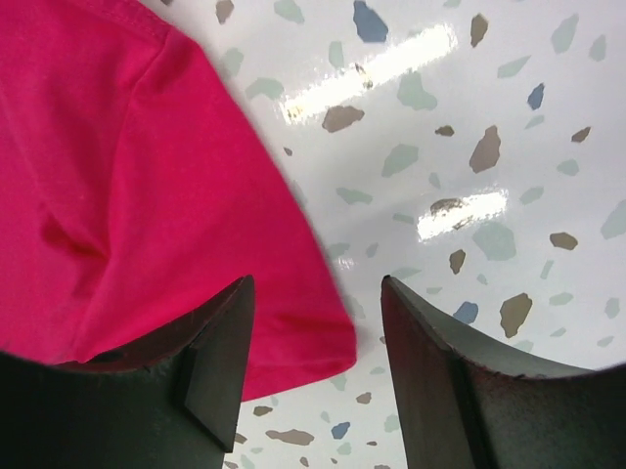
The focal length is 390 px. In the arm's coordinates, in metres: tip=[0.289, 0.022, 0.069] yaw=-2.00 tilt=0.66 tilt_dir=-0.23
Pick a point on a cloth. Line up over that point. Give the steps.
Cloth: pixel (144, 195)
Where the gripper would land: (336, 247)
Offset right in the image: about -0.103 m
Offset up in the image: about 0.028 m
Image right, in the arm's axes = (cos(yaw), sin(yaw)) = (cos(-2.00), sin(-2.00)) = (-0.416, -0.909)
Image up, in the arm's axes = (-sin(yaw), cos(yaw)) = (0.909, -0.416)
Move = offset right * image right + offset up * image up = -0.103 * (-0.416, -0.909) + 0.028 * (0.909, -0.416) = (0.068, 0.082) m
New position = tip + move = (0.289, 0.022) + (0.068, 0.082) = (0.357, 0.104) m
Length of the move = sqrt(0.068^2 + 0.082^2) = 0.107 m
Lined up already (within 0.02 m)? 0.107 >= 0.02, so no
